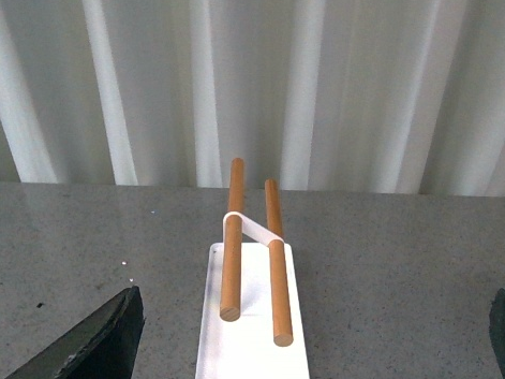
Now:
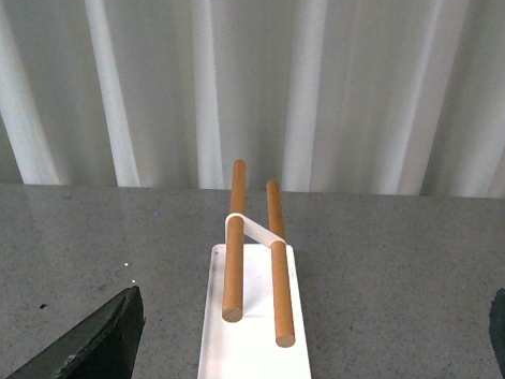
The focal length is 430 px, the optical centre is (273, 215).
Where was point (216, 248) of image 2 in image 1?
[214, 247]
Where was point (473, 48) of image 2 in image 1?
[472, 47]
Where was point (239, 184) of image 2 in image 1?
[237, 182]
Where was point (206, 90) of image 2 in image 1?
[204, 89]
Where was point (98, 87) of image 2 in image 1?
[95, 85]
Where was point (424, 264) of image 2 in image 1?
[422, 263]
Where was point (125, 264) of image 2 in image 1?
[123, 263]
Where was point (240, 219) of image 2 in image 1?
[238, 218]
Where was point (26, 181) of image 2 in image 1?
[23, 180]
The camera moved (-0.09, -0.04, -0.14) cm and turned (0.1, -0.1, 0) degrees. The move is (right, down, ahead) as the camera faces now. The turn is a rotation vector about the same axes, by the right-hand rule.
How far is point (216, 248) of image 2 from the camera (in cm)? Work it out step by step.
In image 1: (214, 247)
Lens distortion: small
Corrected for the turn = (214, 247) rotated by (-0.1, 0.1, 0) degrees = (215, 248)
Disparity in x = 215 - 216 = -1 px, too small to triangulate
Depth by eye ≈ 57.7 cm
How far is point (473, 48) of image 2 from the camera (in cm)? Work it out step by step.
In image 1: (472, 47)
Lens distortion: small
Corrected for the turn = (472, 47) rotated by (-0.1, 0.1, 0) degrees = (473, 48)
Disparity in x = 473 - 473 = 0 px, too small to triangulate
Depth by eye ≈ 64.0 cm
